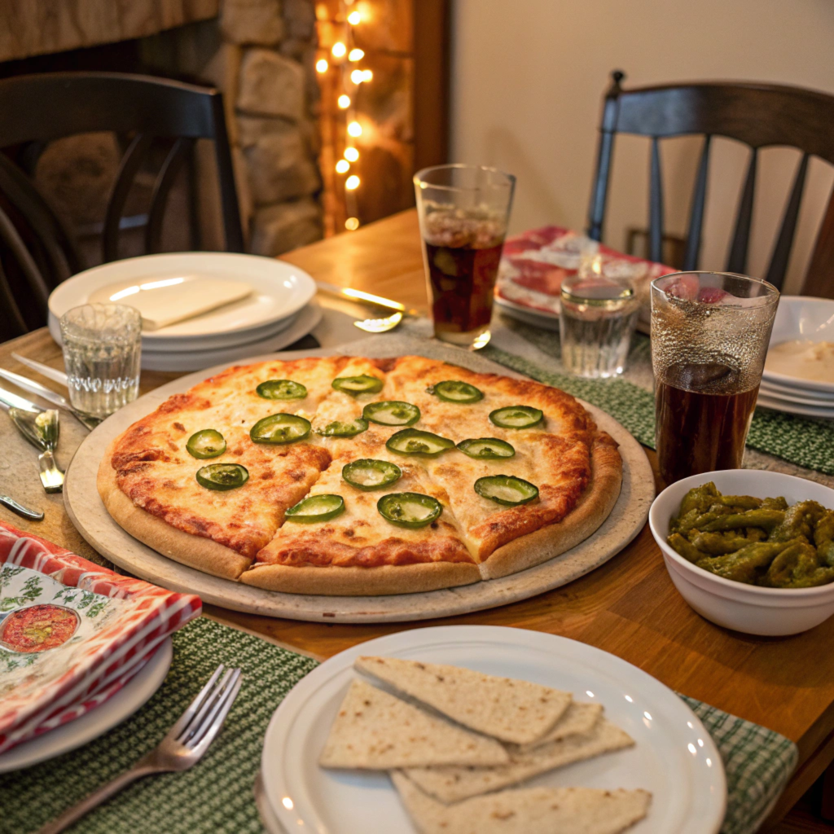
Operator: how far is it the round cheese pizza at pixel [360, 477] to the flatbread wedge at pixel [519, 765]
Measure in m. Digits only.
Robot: 0.289
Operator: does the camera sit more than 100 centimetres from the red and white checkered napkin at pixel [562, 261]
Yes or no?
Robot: yes
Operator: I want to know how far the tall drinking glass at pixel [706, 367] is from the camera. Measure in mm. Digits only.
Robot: 929
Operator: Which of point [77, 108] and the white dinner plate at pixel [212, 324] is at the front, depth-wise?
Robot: white dinner plate at pixel [212, 324]
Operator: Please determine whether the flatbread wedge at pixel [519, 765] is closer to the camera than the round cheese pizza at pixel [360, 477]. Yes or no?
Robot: yes
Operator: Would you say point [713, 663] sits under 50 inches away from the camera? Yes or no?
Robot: yes
